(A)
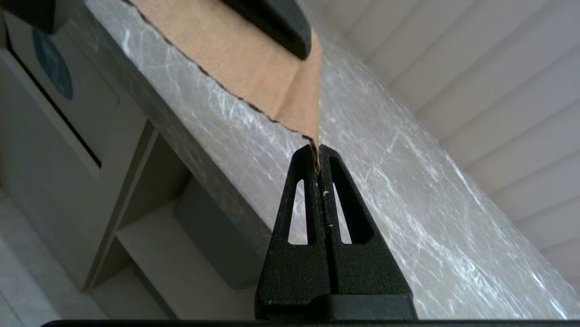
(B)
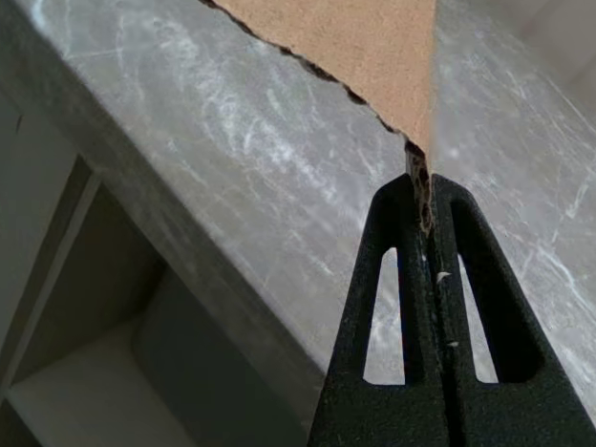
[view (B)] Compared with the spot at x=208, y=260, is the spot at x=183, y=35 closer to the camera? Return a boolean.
false

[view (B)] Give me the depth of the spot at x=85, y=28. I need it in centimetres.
30.2

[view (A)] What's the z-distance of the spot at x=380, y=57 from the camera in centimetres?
61.5

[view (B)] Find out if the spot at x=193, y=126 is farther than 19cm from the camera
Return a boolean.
true

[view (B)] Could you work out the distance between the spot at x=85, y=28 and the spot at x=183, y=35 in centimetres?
5.2

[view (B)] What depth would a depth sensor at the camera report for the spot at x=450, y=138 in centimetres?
42.0

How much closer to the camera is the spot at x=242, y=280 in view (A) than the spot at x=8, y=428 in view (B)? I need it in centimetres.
11.7

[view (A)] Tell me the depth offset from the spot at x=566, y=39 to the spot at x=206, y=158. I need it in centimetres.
-20.1

